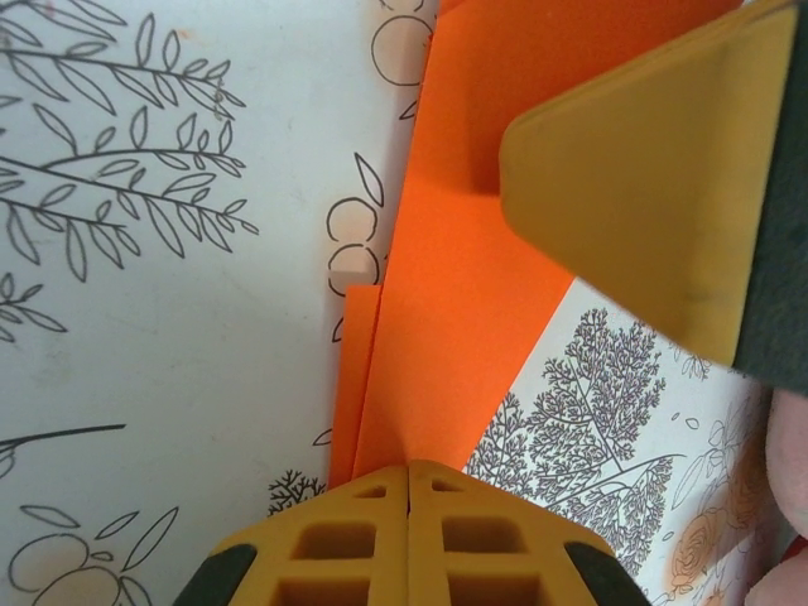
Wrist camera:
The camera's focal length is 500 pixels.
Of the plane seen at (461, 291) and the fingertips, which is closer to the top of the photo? The plane seen at (461, 291) is closer to the top edge than the fingertips.
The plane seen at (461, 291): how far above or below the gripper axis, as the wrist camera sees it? Move 0.035 m up.
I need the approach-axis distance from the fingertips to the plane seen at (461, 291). Estimated 0.012 m.
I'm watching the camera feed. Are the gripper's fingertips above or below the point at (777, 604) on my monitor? In the picture, the gripper's fingertips are above the point at (777, 604).
